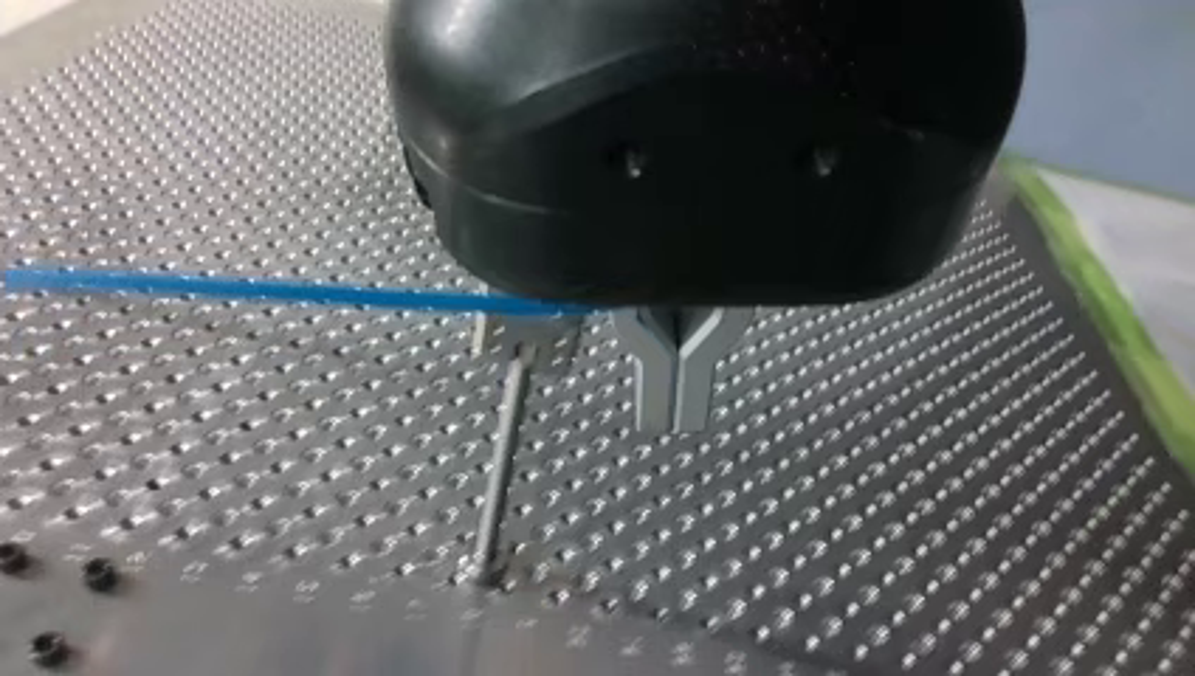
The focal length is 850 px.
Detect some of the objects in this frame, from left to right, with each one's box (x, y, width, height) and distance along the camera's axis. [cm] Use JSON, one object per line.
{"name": "black screw", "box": [0, 541, 31, 34], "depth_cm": 29.4}
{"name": "black screw", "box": [82, 558, 36, 34], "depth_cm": 29.5}
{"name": "metal rod", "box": [471, 346, 64, 240], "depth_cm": 27.6}

